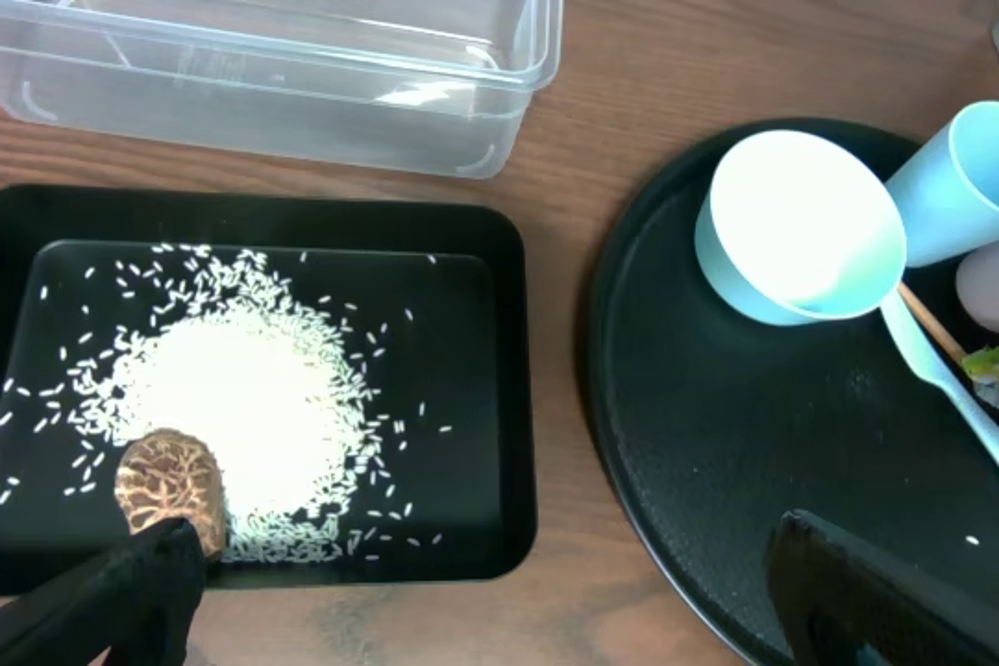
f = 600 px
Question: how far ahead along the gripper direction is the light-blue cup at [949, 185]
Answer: 255 mm

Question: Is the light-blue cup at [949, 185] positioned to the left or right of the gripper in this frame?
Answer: right

